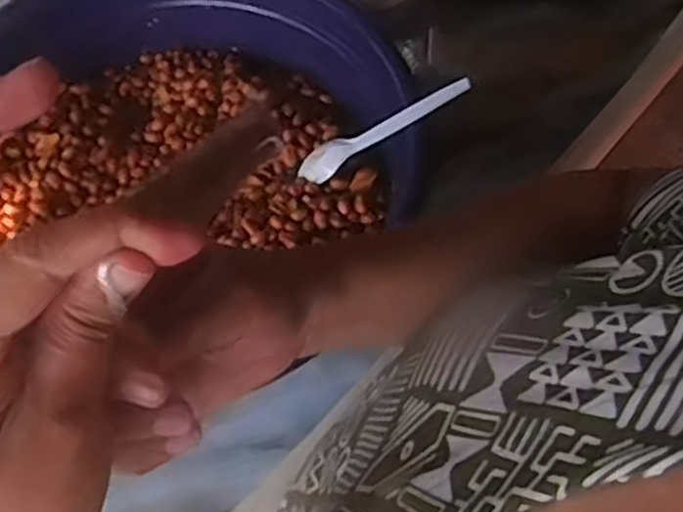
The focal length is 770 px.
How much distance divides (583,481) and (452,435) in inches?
2.44

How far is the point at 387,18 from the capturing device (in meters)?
0.666

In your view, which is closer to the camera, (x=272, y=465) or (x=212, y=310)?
(x=212, y=310)

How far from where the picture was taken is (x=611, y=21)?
0.672m

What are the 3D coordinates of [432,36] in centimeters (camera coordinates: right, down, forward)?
(7.7, -18.7, 64.5)

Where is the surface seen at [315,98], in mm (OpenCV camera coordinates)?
(-20, -123, 595)

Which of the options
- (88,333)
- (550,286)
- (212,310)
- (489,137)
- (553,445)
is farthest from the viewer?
(489,137)

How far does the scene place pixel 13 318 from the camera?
0.666ft

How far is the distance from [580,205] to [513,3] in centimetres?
35.0

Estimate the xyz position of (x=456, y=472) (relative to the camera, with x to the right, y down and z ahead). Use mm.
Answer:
(40, 75, 266)

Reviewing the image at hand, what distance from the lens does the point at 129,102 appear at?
0.593 metres

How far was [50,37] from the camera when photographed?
0.603m

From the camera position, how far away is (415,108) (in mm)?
485

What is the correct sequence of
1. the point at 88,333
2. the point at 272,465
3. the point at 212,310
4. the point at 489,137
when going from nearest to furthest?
the point at 88,333, the point at 212,310, the point at 272,465, the point at 489,137

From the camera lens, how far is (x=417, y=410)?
309 millimetres

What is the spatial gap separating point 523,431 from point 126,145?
398mm

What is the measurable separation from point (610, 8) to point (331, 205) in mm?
348

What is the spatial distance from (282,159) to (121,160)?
0.371 ft

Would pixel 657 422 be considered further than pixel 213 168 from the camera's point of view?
No

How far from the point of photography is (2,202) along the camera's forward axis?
1.688 feet

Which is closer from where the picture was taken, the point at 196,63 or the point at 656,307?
the point at 656,307

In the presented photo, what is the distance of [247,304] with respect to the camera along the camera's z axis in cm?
28.3

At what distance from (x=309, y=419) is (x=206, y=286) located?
0.268 metres
